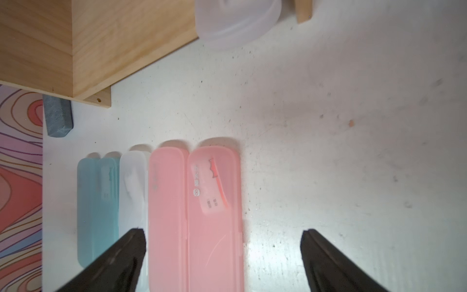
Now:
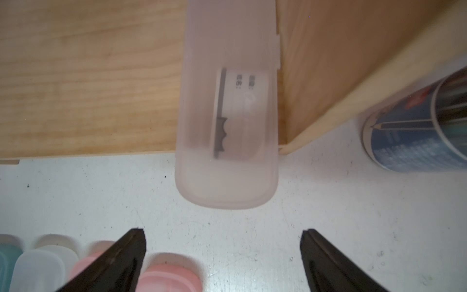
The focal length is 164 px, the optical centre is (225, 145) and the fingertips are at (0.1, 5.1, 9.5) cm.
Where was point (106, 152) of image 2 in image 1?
[153, 49]
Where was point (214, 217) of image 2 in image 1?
[244, 100]
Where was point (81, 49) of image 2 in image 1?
out of view
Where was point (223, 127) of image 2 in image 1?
out of view
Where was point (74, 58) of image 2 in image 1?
out of view
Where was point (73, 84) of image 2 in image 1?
[127, 14]
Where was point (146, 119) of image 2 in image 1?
[175, 11]
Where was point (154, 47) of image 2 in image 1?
out of view
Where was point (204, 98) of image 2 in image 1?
out of view
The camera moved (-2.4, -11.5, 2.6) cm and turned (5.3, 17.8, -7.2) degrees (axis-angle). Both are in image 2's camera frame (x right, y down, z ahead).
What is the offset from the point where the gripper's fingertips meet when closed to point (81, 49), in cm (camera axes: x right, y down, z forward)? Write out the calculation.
In image 1: out of view, so can't triangulate
Depth ≈ 17.8 cm
Right of the camera ≈ -15.7 cm
Down from the camera ≈ -9.8 cm
Offset = (right, down, depth) − fingertips = (-15.7, -9.8, 17.8) − (0.1, 5.1, 9.5) = (-15.8, -14.9, 8.3) cm
Is that point where the fingertips would close? no
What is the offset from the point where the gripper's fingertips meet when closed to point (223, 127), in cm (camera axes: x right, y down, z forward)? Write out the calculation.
In image 1: out of view, so can't triangulate
Depth ≈ 12.1 cm
Right of the camera = (x − centre x) × depth / focal length = (223 − 225) × 12.1 / 164 = -0.1 cm
Down from the camera = (y − centre y) × depth / focal length = (127 − 145) × 12.1 / 164 = -1.3 cm
Offset = (right, down, depth) − fingertips = (-0.1, -1.3, 12.1) − (0.1, 5.1, 9.5) = (-0.2, -6.4, 2.6) cm
Is that point where the fingertips would close? no
